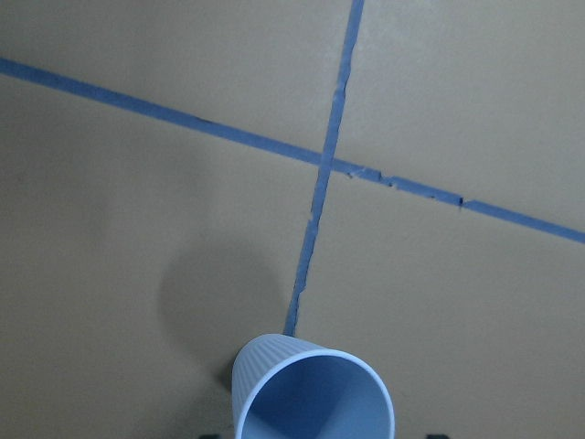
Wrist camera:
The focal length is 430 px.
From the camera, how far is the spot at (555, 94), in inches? Approximately 15.7 in
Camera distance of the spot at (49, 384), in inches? Approximately 10.6 in
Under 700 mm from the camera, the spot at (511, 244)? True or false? True
